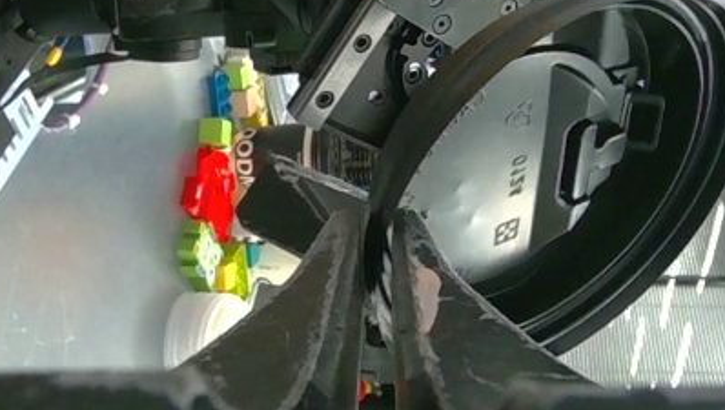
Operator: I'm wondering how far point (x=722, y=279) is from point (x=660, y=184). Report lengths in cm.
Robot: 427.7 cm
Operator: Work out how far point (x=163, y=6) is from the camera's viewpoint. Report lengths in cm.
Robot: 44.7 cm
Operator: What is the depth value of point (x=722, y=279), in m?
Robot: 4.047 m
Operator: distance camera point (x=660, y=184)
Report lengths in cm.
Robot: 17.8 cm
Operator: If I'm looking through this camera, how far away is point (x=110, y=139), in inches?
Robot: 24.9 in
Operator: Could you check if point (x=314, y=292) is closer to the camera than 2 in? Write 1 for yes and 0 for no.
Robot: 0
